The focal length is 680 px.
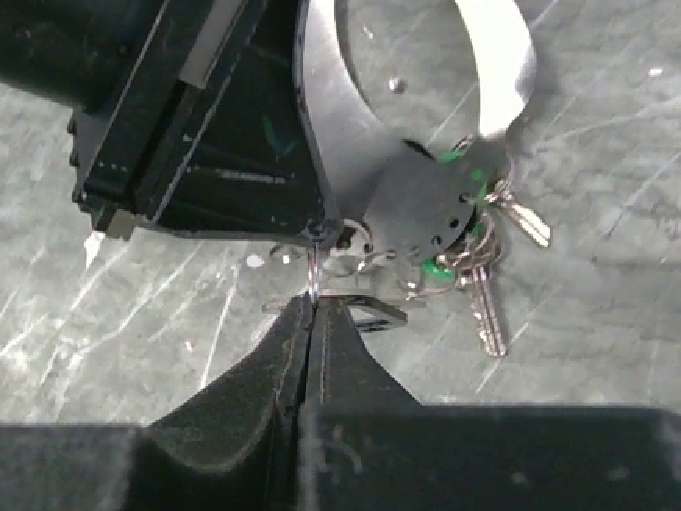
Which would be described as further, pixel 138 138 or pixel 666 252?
pixel 666 252

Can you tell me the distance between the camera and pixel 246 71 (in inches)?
7.65

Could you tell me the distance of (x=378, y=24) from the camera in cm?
28.8

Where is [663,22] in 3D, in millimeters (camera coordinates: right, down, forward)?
(119, -86, 245)

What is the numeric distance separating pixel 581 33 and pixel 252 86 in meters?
0.136

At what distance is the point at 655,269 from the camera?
230 millimetres

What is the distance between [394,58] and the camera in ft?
0.926

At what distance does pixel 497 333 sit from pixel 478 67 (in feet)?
0.342

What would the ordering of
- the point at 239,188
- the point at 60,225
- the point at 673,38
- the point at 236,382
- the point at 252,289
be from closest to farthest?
the point at 236,382, the point at 239,188, the point at 673,38, the point at 252,289, the point at 60,225

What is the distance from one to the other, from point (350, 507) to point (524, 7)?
0.269 m

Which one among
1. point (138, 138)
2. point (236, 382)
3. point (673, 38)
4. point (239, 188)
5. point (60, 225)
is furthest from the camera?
point (60, 225)

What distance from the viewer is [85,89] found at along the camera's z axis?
17.2 cm

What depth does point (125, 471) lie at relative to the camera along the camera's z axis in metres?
0.034

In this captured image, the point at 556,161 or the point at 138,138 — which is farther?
the point at 556,161

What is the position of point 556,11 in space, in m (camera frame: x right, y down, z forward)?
(0.085, -0.096, 0.260)

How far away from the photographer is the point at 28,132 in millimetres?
353

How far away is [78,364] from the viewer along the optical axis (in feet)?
1.024

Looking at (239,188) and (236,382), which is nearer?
(236,382)

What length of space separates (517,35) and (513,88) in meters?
0.022

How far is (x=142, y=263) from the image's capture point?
31.0cm

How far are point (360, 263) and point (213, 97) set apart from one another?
0.108 metres

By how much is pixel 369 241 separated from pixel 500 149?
6.2cm

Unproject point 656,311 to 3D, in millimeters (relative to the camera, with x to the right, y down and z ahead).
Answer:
(107, 19, 228)
